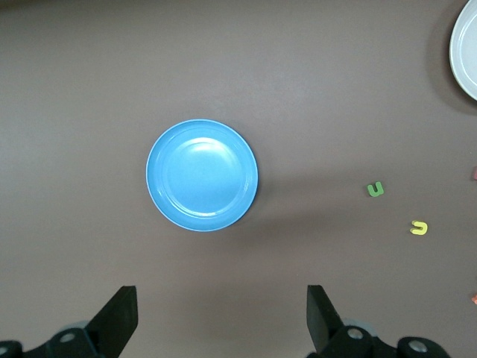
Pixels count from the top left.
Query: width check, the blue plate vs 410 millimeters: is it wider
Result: No
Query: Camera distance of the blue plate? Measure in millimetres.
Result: Depth: 524 millimeters.
